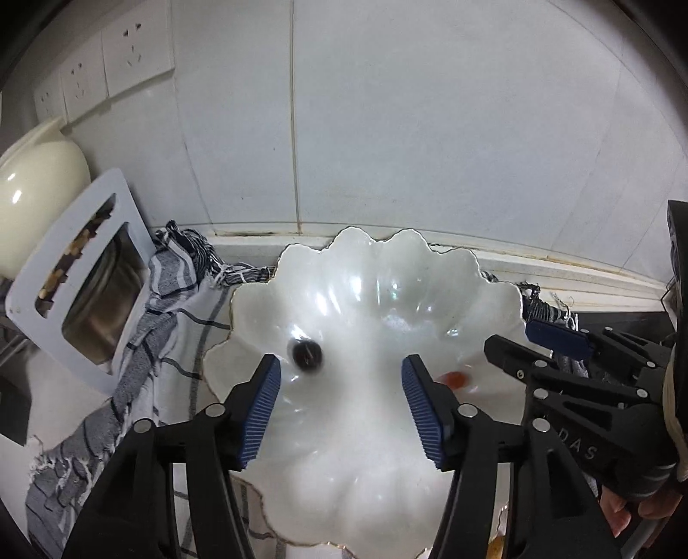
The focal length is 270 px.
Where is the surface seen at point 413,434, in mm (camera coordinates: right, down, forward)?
(62, 120, 195)

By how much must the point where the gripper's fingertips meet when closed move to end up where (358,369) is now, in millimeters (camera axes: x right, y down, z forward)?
(16, 35, 101)

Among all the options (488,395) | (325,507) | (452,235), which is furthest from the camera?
(452,235)

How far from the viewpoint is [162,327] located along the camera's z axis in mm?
228

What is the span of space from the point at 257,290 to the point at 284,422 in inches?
4.30

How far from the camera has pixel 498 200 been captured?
0.239m

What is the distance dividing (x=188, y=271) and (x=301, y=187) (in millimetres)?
149

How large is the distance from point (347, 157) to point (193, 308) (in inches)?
8.72

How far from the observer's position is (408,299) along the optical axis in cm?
27.0

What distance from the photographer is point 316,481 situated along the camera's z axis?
0.523ft

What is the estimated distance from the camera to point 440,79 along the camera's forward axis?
15.1cm

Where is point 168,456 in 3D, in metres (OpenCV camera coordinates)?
(-0.056, 0.054, 0.060)

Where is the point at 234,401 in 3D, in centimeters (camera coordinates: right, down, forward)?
(-3.7, 3.9, 8.2)

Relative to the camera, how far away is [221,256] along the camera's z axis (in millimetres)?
289

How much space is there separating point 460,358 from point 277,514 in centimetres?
21.2

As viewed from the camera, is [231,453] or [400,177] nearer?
[231,453]

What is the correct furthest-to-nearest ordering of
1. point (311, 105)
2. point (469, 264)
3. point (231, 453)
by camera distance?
point (469, 264) → point (311, 105) → point (231, 453)

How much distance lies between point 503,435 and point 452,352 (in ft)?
0.629

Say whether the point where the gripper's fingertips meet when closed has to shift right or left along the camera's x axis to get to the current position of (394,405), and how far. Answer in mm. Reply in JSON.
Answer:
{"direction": "right", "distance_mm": 46}

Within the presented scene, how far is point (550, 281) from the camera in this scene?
12.19 inches

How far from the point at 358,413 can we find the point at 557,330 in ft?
0.556

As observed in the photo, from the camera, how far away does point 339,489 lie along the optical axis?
0.159 meters

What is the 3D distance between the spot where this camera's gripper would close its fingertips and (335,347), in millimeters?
113

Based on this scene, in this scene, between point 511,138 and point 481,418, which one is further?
point 511,138

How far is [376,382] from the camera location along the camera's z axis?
0.738 feet

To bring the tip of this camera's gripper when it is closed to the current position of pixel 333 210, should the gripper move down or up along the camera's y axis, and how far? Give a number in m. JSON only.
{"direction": "up", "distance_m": 0.119}

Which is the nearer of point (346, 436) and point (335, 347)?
point (346, 436)
